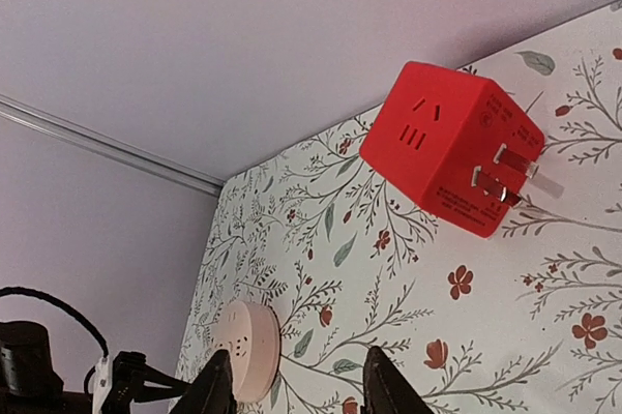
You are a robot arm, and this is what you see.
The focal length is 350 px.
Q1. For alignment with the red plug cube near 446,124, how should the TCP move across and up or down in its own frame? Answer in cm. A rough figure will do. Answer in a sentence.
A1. Shift 6 centimeters to the right and 5 centimeters up.

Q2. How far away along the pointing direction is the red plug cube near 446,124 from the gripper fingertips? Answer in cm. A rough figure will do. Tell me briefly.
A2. 6 centimeters forward.

